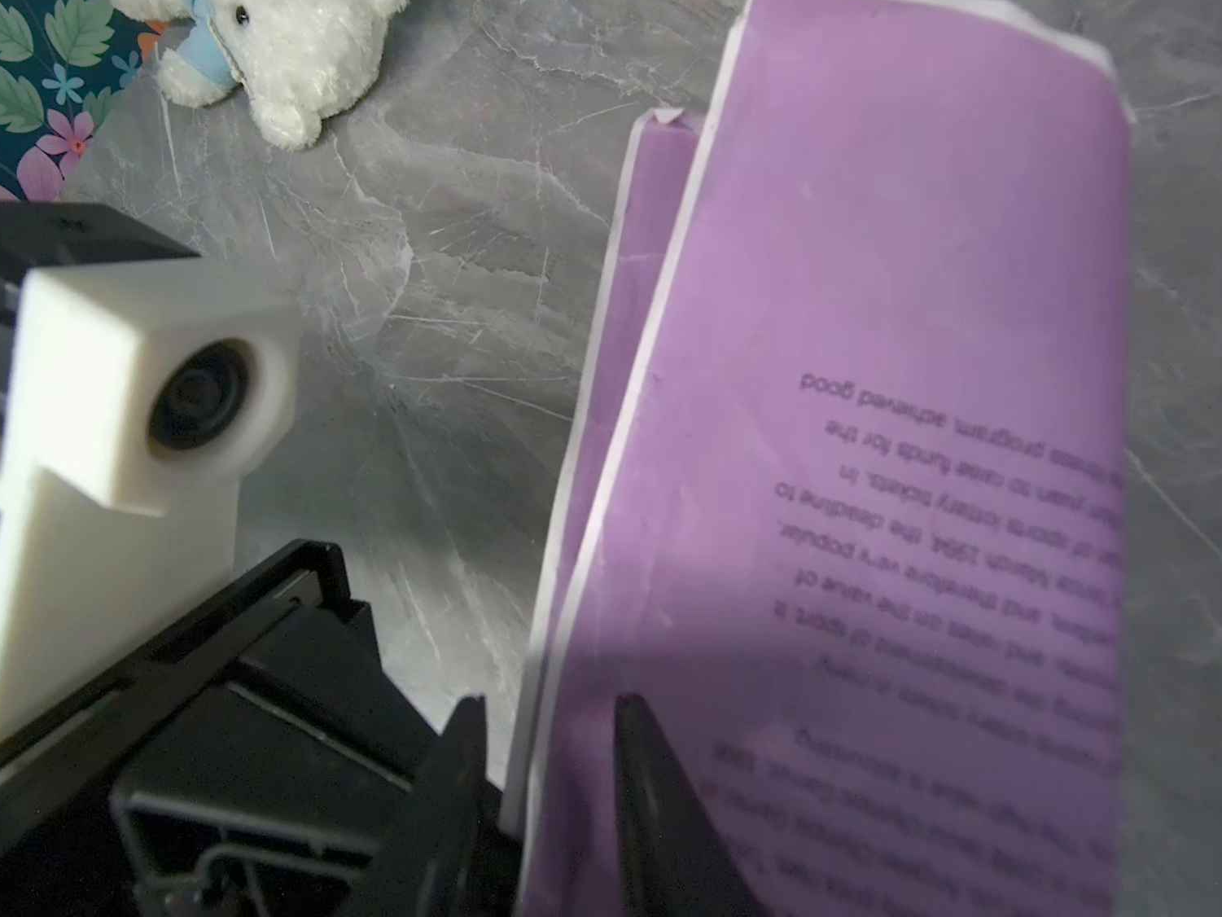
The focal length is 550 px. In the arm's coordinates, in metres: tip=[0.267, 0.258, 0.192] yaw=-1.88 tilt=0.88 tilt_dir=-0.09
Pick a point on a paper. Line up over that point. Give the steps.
Paper: pixel (848, 576)
Where the gripper would land: (536, 726)
Error right in the image ≈ 0.056 m
Error up in the image ≈ 0.024 m
Image right, in the arm's axes = (cos(yaw), sin(yaw)) = (cos(-1.88), sin(-1.88)) = (-0.304, -0.953)
Image up, in the arm's axes = (-sin(yaw), cos(yaw)) = (0.953, -0.304)
Move = error right · image right + error up · image up = 0.056 · (-0.304, -0.953) + 0.024 · (0.953, -0.304) = (0.006, -0.061) m
Goal = tip + move = (0.267, 0.258) + (0.006, -0.061) = (0.273, 0.197) m
Length of the move = √(0.006² + (-0.061)²) = 0.061 m
Lined up to begin with (within 0.02 m)? 0.061 ≥ 0.02, so no
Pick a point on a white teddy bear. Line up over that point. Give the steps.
White teddy bear: pixel (290, 6)
Where the gripper would land: (536, 726)
Error right in the image ≈ -0.194 m
Error up in the image ≈ 0.381 m
Image right, in the arm's axes = (cos(yaw), sin(yaw)) = (cos(-1.88), sin(-1.88)) = (-0.304, -0.953)
Image up, in the arm's axes = (-sin(yaw), cos(yaw)) = (0.953, -0.304)
Move = error right · image right + error up · image up = -0.194 · (-0.304, -0.953) + 0.381 · (0.953, -0.304) = (0.422, 0.069) m
Goal = tip + move = (0.267, 0.258) + (0.422, 0.069) = (0.689, 0.327) m
Length of the move = √(0.422² + 0.069²) = 0.428 m
Lined up to begin with (within 0.02 m)? 0.428 ≥ 0.02, so no
